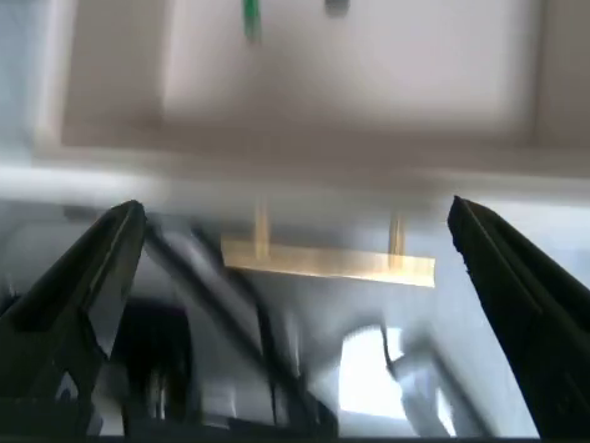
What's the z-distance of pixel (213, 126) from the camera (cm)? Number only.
37

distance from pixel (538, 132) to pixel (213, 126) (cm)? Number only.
28

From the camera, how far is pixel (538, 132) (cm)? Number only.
35

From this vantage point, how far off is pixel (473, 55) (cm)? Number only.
36

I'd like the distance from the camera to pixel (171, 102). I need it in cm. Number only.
37

